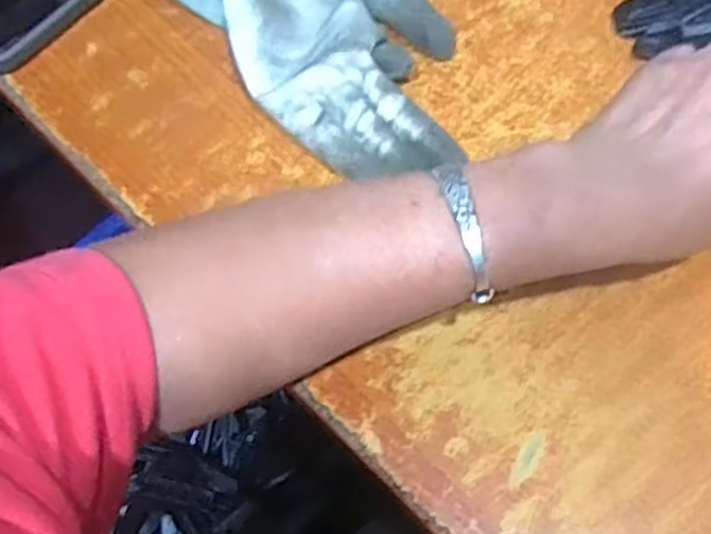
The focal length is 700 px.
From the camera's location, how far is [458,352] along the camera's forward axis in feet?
1.05

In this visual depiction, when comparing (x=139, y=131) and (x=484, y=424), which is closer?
(x=484, y=424)

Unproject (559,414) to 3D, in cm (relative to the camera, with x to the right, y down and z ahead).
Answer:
(9.4, 6.8, 30.5)

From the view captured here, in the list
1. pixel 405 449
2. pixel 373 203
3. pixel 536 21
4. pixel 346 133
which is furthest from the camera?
pixel 536 21

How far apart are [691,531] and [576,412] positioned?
70 mm

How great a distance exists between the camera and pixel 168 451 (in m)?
0.80

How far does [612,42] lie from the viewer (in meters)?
0.40

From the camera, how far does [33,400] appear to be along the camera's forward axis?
0.22 meters

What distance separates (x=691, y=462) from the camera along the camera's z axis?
289 mm

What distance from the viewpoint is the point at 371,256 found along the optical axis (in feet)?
0.85

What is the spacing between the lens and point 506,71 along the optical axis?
395 millimetres

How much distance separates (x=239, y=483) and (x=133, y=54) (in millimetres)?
521

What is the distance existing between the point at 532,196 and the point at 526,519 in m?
0.14

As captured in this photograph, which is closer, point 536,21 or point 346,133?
point 346,133

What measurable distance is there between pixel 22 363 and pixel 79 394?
0.060ft

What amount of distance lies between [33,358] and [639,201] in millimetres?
219

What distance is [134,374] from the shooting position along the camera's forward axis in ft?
0.77

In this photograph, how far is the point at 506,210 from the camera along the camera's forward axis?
26.6 cm

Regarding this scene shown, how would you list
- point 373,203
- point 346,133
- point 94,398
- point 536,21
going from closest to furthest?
point 94,398 < point 373,203 < point 346,133 < point 536,21

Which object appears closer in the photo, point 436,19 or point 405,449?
point 405,449

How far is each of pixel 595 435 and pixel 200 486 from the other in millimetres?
575

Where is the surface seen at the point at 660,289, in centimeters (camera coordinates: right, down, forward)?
(15.1, 1.1, 32.8)

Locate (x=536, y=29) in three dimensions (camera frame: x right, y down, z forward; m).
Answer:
(0.106, -0.135, 0.407)
